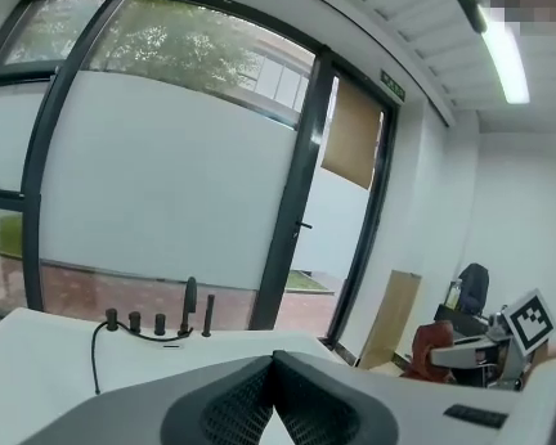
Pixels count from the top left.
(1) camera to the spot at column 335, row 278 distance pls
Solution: 1.64 m.
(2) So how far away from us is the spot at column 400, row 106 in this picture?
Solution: 1.69 m.
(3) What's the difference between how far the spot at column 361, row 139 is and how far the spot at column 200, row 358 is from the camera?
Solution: 0.94 m.
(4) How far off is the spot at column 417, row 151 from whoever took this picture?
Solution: 1.50 m.
